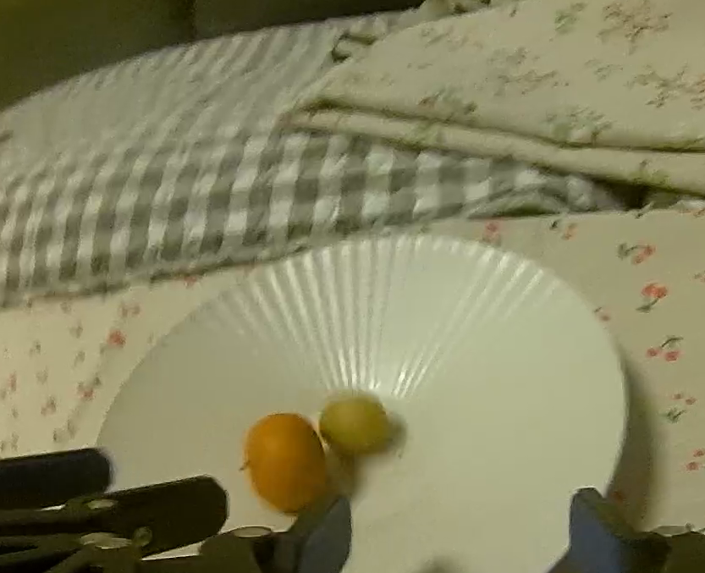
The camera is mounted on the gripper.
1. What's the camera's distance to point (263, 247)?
Around 0.385 metres.
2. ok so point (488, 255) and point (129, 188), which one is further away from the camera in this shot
Point (129, 188).
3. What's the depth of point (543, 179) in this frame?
Around 0.343 metres.
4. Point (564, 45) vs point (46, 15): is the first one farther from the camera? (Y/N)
N.
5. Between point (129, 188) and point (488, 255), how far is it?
Around 0.281 metres.
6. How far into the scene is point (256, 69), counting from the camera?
Around 0.640 metres.
